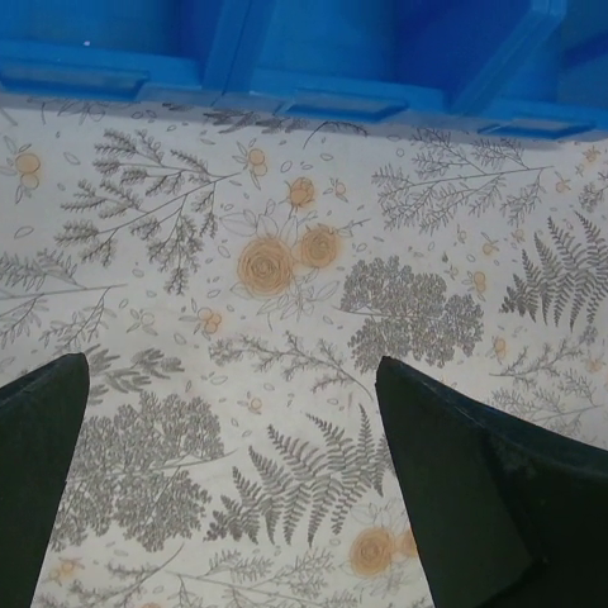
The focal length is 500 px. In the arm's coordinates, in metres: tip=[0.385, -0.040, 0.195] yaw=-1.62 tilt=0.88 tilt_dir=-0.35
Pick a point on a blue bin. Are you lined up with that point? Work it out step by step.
Blue bin: pixel (152, 44)
Where the gripper would land, going straight down: (145, 323)
Gap right in the image ≈ 0.004 m
Gap up in the image ≈ 0.165 m
Image right, in the arm's axes = (cos(yaw), sin(yaw)) = (cos(-1.62), sin(-1.62)) = (-0.049, -0.999)
Image up, in the arm's axes = (-sin(yaw), cos(yaw)) = (0.999, -0.049)
Move = gap right × image right + gap up × image up = 0.004 × (-0.049, -0.999) + 0.165 × (0.999, -0.049) = (0.165, -0.012) m
Target = tip + move = (0.385, -0.040) + (0.165, -0.012) = (0.550, -0.052) m
Length of the move = √(0.165² + (-0.012)²) = 0.165 m
Lined up (within 0.02 m)? 0.165 ≥ 0.02, so no
